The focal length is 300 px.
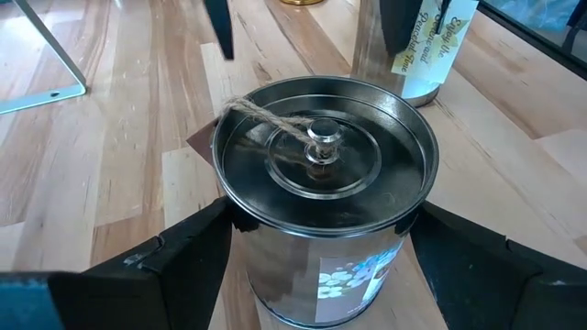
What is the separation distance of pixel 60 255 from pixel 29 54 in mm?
273

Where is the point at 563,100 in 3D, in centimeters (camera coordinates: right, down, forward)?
(22.4, -5.6, 24.5)

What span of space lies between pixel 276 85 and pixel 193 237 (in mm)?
75

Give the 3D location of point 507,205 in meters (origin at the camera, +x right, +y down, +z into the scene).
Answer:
(0.135, 0.024, 0.187)

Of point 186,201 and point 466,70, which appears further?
point 466,70

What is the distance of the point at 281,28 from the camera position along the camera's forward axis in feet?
1.106

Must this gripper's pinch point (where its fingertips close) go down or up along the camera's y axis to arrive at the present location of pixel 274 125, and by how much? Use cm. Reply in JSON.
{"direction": "up", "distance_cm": 3.5}

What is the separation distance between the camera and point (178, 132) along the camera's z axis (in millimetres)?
239

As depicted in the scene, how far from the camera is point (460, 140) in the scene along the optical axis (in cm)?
22.2

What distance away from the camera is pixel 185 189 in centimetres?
20.5

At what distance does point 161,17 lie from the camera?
36.6 centimetres

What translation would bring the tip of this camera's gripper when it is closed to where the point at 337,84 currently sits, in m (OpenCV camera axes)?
(0.008, -0.054, 0.015)

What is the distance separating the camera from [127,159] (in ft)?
0.733

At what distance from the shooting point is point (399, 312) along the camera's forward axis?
15.2cm

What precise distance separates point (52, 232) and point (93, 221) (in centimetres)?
2.5

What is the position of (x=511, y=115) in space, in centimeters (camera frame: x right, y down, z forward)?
(17.4, -4.2, 23.7)

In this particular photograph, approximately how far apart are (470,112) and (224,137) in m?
0.218

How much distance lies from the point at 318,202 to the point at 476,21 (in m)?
0.357

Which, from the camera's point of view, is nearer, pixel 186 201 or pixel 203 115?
pixel 186 201

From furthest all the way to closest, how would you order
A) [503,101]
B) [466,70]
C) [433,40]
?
[466,70] → [503,101] → [433,40]

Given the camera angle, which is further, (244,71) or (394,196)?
(244,71)

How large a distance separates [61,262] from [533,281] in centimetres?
22.2

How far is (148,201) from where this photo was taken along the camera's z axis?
200mm

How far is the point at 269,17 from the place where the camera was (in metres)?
0.354

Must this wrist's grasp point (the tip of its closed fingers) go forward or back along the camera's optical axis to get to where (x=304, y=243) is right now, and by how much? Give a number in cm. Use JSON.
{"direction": "back", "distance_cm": 2.3}

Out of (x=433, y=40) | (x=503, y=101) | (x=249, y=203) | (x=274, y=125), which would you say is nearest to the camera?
(x=249, y=203)

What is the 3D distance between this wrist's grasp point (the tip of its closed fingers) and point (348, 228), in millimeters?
27
